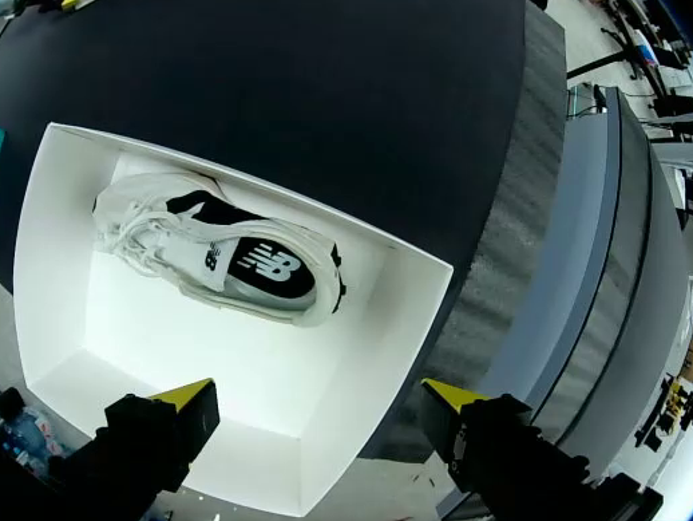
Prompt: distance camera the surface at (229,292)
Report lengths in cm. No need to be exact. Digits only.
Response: 24

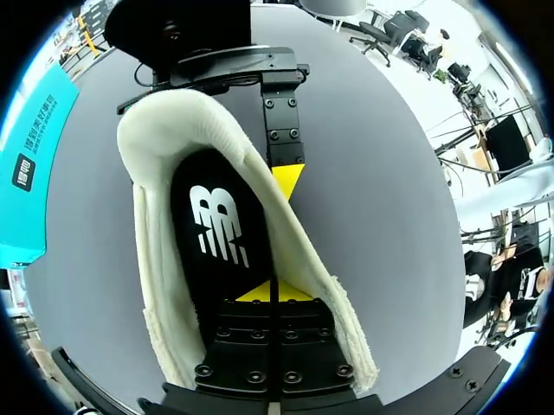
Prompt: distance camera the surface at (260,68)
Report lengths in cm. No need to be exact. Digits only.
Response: 8

